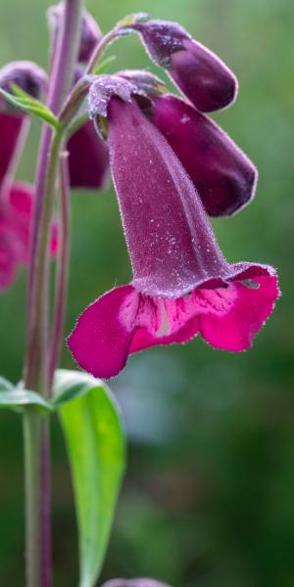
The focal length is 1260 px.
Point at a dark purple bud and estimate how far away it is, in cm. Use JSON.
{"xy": [206, 156], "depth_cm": 17.0}
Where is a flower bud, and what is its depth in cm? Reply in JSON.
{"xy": [189, 65], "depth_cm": 17.3}
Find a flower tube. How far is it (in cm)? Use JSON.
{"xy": [167, 261], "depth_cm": 15.4}
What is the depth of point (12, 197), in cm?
22.0
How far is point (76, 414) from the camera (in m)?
0.210
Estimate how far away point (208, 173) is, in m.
0.170
